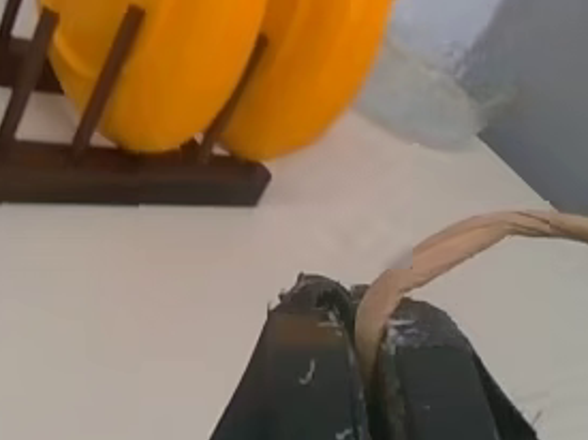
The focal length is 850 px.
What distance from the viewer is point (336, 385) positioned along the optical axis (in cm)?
7.2

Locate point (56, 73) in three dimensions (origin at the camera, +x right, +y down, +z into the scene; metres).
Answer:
(-0.115, -0.071, 0.410)

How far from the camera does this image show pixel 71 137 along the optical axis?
411mm

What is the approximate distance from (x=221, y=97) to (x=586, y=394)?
0.282 metres

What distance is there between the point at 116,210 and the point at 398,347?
13.11 inches

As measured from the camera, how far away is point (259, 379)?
7.5 cm

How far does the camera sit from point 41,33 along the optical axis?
0.318 metres

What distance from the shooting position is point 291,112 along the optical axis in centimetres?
38.9

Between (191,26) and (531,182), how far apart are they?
1.913 feet

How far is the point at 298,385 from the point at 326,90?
310 mm

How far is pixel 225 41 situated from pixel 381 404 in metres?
0.260

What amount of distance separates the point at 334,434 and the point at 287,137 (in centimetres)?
34.2

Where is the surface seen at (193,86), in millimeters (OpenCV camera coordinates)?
(-39, -52, 332)

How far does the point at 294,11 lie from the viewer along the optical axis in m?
0.369

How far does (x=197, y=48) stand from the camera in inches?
12.64

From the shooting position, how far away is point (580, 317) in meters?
0.561

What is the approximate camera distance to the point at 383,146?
0.642 meters

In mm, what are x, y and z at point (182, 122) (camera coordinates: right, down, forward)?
(-46, -40, 348)
